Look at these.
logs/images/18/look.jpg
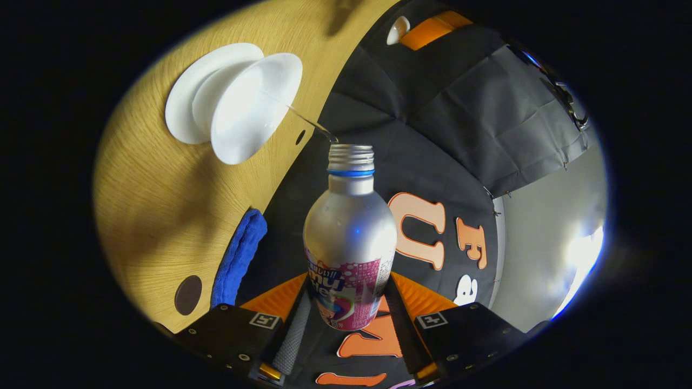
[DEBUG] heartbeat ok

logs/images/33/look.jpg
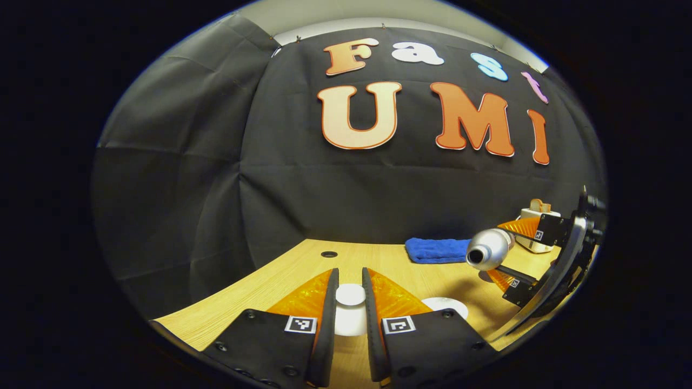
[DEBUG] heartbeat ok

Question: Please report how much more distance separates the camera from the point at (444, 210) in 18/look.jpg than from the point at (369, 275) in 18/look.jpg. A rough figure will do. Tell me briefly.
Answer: Around 59 cm deeper.

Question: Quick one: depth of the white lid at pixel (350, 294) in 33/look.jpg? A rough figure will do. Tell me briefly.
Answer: It's about 10 cm away.

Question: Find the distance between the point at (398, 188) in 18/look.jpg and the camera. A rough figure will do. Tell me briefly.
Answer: Somewhere near 64 cm.

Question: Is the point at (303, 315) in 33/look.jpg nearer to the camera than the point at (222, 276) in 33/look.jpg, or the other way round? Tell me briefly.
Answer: The point at (303, 315) in 33/look.jpg, by the look of it.

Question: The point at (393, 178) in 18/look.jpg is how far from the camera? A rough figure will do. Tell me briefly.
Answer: Depth: 65 cm.

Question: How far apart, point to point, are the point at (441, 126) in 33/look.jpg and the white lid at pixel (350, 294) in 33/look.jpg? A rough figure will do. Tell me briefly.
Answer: Around 66 cm.

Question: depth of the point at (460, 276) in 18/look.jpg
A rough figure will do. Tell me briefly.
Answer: About 58 cm from the camera.

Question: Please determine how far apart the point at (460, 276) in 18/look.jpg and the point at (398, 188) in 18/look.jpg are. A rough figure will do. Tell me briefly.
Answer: 54 cm

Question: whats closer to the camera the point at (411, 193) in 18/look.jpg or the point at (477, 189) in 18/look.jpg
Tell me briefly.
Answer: Looks like the point at (411, 193) in 18/look.jpg.

